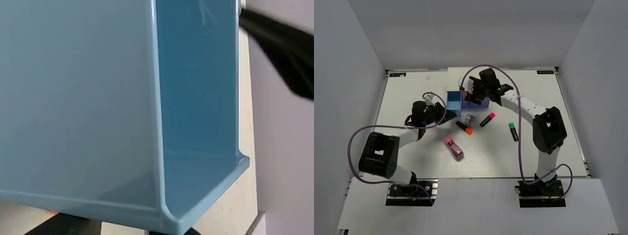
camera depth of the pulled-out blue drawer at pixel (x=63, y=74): 10 cm
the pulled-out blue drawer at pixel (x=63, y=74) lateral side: left
